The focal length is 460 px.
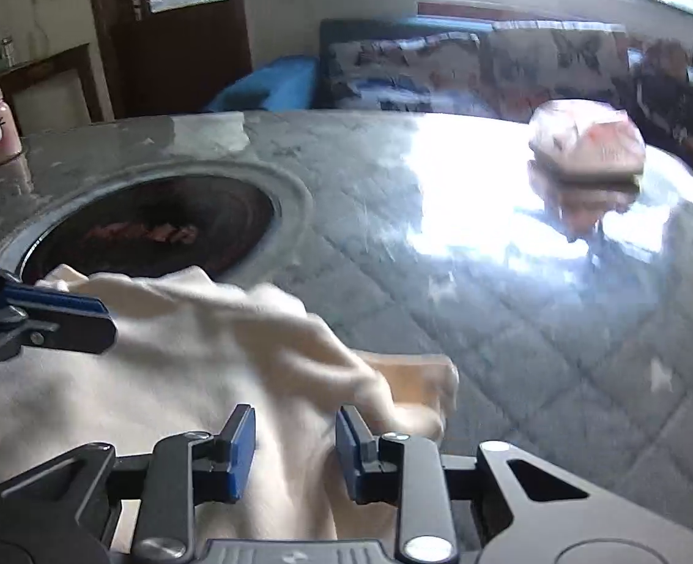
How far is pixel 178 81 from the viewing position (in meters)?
2.21

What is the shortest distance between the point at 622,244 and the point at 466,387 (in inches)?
8.51

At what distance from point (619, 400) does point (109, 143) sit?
0.66 metres

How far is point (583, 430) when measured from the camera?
0.19m

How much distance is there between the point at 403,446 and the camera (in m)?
0.09

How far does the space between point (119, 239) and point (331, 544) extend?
35.9 centimetres

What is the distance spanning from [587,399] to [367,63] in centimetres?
171.0

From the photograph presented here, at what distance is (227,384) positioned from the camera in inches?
6.98

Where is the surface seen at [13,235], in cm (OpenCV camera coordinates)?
(-33.4, -5.2, 37.0)

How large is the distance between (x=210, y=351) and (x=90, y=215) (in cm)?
29.2

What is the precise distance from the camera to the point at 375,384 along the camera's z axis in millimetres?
166

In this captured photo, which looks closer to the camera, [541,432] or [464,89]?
[541,432]

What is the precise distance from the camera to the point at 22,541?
0.04 meters

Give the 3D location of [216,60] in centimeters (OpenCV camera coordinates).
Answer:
(-64.9, -116.7, 211.6)

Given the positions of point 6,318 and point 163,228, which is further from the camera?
point 163,228

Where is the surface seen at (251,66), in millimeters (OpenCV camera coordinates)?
(-428, -1030, 1961)

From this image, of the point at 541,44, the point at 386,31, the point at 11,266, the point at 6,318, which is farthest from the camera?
the point at 386,31

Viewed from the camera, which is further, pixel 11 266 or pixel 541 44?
pixel 541 44

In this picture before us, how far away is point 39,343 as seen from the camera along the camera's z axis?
151mm

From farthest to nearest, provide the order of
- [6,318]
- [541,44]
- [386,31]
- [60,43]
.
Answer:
[60,43], [386,31], [541,44], [6,318]

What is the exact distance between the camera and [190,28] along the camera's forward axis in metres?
2.04

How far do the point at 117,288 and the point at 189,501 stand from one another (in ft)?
0.65

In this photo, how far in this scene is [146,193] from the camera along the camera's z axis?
420 mm
